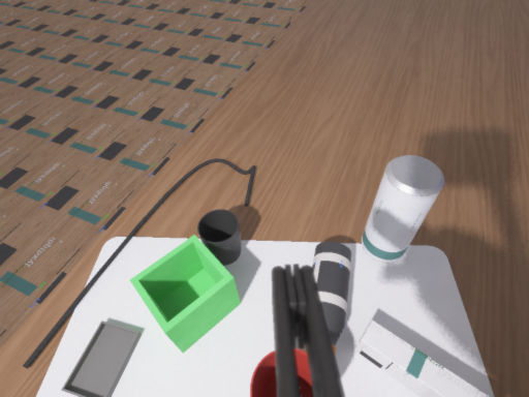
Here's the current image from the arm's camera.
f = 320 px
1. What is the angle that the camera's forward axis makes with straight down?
40°
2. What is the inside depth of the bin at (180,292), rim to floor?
2.4 inches
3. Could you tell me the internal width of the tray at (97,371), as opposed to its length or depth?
1.7 inches
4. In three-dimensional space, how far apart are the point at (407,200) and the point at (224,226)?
8.5 inches
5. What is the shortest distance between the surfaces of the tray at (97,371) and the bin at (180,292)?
0.9 inches
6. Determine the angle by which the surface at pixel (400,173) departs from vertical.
90°
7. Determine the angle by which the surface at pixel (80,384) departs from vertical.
90°
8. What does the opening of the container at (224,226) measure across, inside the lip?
1.8 inches
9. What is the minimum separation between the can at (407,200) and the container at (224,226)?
5.9 inches
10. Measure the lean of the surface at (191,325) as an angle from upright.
0°
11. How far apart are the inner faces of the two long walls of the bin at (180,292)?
2.2 inches
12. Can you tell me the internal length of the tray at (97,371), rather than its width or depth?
2.6 inches
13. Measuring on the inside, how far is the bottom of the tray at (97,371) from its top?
0.3 inches
